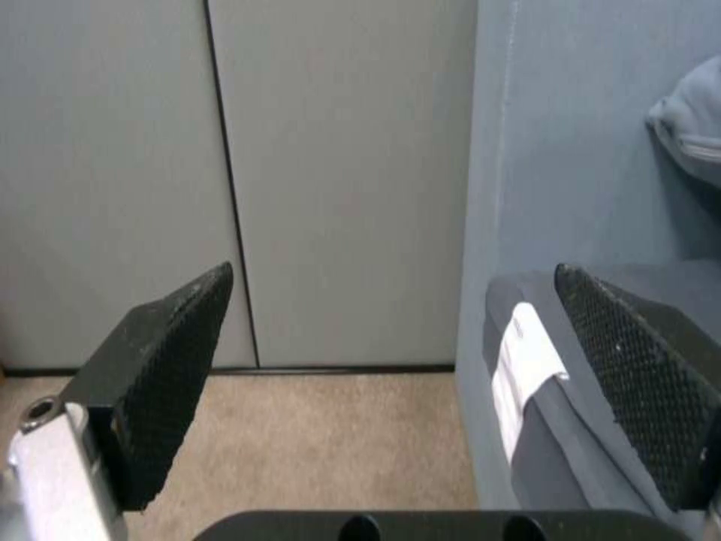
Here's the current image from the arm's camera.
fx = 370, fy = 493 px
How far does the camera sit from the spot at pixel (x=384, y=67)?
About 52.3 cm.
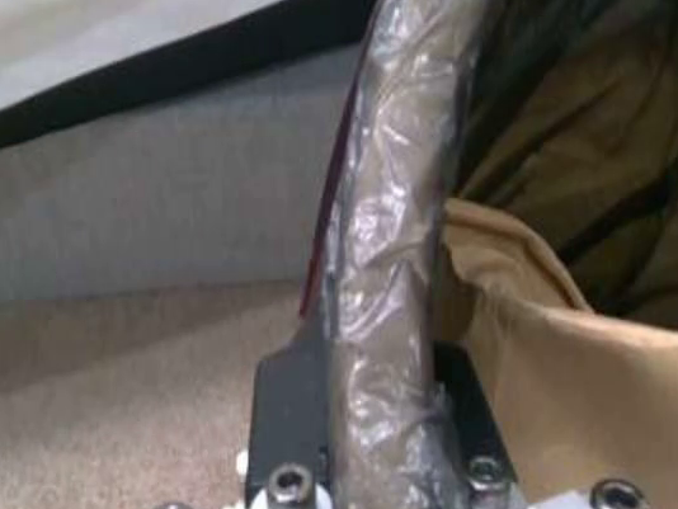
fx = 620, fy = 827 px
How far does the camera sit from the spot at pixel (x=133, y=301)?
About 58.2 cm.
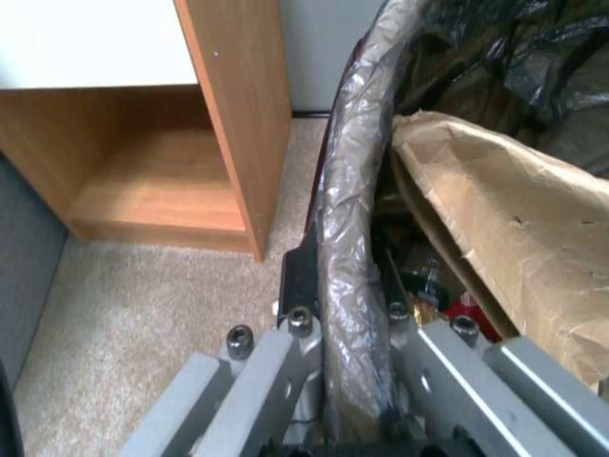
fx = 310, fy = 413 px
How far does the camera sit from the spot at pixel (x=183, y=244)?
About 61.5 cm.
